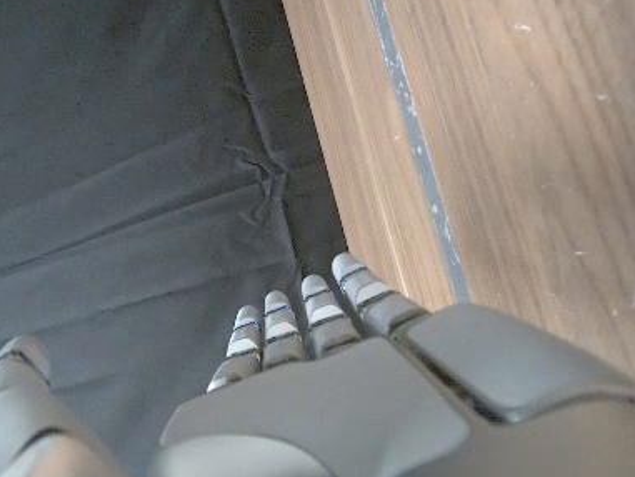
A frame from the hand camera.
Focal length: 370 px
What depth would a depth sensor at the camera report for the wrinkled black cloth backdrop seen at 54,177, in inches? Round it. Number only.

20

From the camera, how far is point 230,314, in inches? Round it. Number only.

20

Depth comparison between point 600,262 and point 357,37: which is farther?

point 357,37

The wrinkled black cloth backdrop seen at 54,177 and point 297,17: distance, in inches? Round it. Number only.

16

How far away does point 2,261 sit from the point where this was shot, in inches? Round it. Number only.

19

